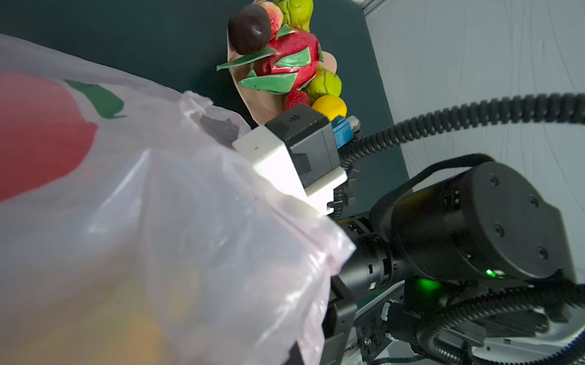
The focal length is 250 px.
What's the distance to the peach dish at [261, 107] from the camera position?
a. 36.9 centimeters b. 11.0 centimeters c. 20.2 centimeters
a. 36.9 centimeters
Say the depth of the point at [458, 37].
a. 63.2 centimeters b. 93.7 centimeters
a. 63.2 centimeters
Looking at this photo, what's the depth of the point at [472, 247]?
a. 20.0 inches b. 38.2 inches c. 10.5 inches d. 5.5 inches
d. 5.5 inches
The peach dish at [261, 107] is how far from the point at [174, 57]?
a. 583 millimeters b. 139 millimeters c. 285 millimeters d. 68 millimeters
b. 139 millimeters
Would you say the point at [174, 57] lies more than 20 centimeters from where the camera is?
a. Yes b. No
a. Yes
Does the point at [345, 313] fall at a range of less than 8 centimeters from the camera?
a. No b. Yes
a. No
